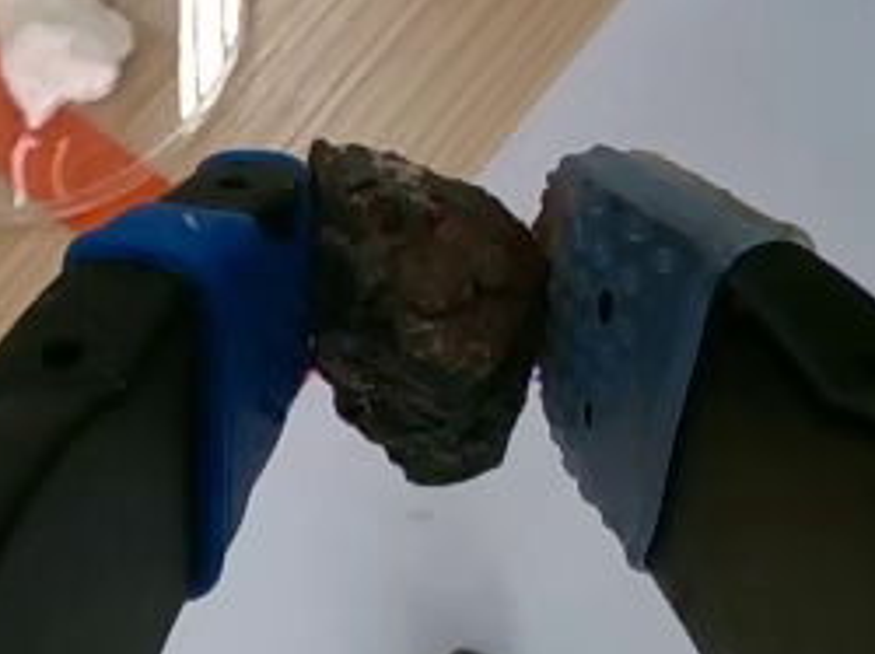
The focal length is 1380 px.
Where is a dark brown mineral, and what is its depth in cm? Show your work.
Position in the image: (428, 274)
Edge pixels: (316, 316), (540, 311)
Apparent span = sqrt((540 - 316)^2 + (316 - 311)^2) = 224 px
True span: about 2.3 cm
Depth = focal length * true span / apparent span = 1380 * 2.3 / 224 = 14.2 cm
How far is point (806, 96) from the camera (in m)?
0.258
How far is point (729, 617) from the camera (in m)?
0.113
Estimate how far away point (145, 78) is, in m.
0.283
